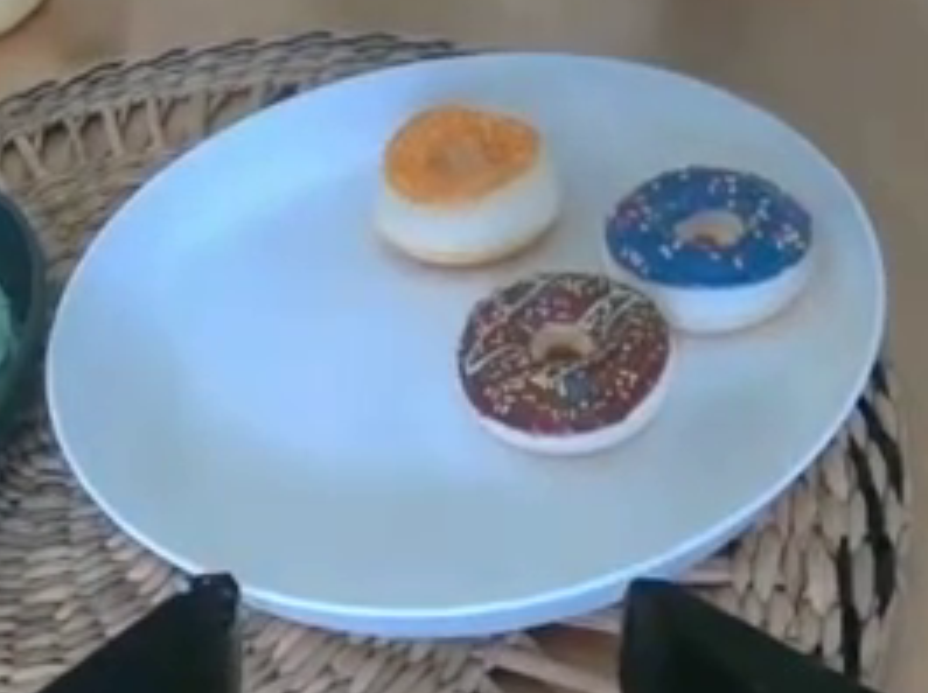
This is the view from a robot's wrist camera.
Getting the white plate at column 285, row 456 to the orange mini donut at column 471, row 194 means moving it which way on screen, right or left?
right
To get to the white plate at column 285, row 456 in this view, which way must the chocolate donut at column 565, row 337 slide, left or right?
left
Quick check: is the chocolate donut at column 565, row 337 narrow enough for fingers that open to 60 millimetres? Reply YES or NO.
YES
is the orange mini donut at column 471, row 194 too wide for a gripper opening of 20 millimetres? Reply YES or NO.
YES
The orange mini donut at column 471, row 194 stays where it is. Does the chocolate donut at column 565, row 337 need to move up or down in the image to get there?
up
quick one: in the image, would the orange mini donut at column 471, row 194 go down or up to get to the white plate at column 285, row 456?
down
